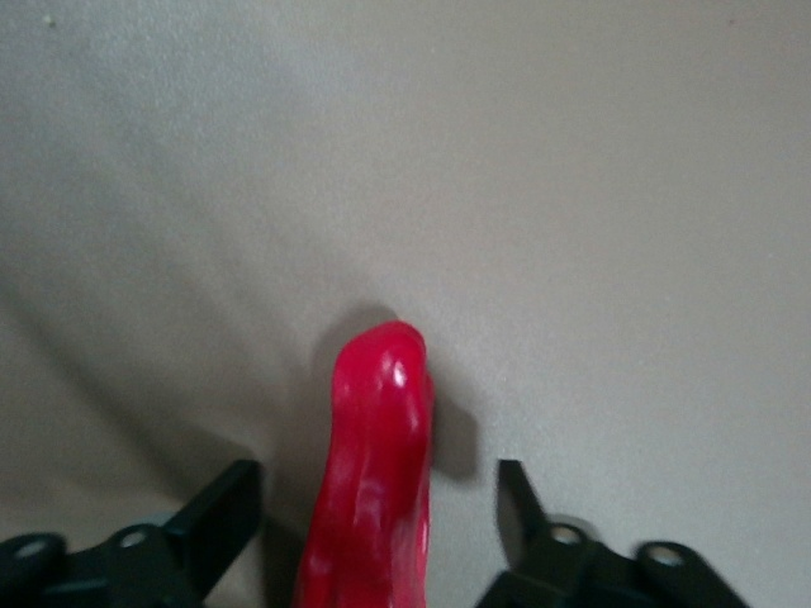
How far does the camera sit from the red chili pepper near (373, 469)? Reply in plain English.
About 126 millimeters.
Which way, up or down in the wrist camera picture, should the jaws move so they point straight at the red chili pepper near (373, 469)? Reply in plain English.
Up from the camera's view.
